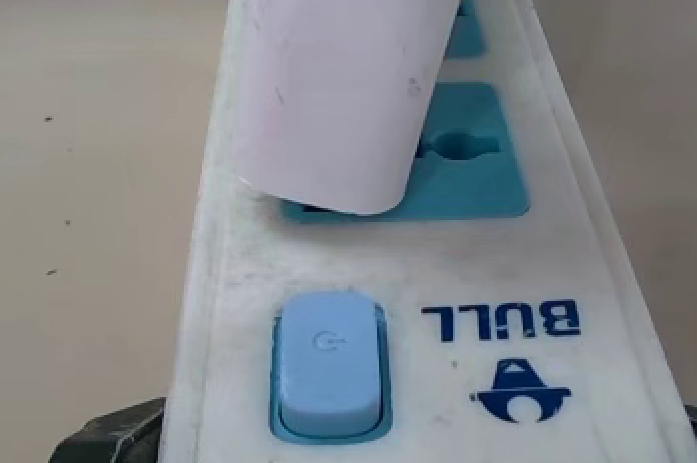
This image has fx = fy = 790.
Relative to the camera, the blue-grey switch sits at a depth of 3 in.
